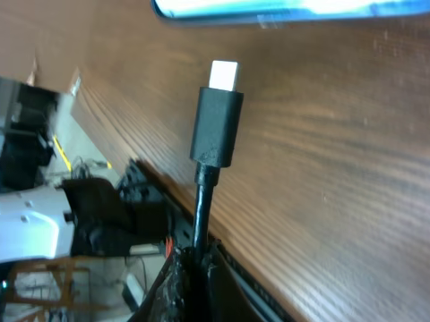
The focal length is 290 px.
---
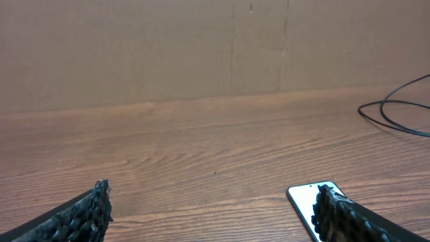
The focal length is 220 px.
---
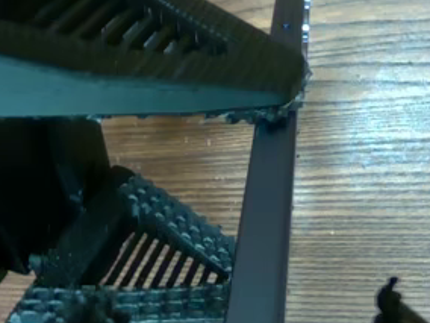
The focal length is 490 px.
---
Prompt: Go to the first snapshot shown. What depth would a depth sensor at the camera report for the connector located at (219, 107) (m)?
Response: roughly 0.080 m

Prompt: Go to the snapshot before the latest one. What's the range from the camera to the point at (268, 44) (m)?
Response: roughly 0.600 m

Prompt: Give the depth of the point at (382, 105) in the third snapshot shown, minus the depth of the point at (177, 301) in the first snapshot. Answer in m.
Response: 0.181 m

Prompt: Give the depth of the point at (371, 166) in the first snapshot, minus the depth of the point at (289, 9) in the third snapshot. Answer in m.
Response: 0.147 m

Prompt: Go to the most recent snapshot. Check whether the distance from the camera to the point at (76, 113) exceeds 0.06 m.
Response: yes

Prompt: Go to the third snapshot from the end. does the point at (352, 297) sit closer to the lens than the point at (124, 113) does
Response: yes

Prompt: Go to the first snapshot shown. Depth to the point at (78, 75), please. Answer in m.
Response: roughly 0.818 m

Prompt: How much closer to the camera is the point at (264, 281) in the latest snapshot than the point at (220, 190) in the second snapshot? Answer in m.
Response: 0.257 m

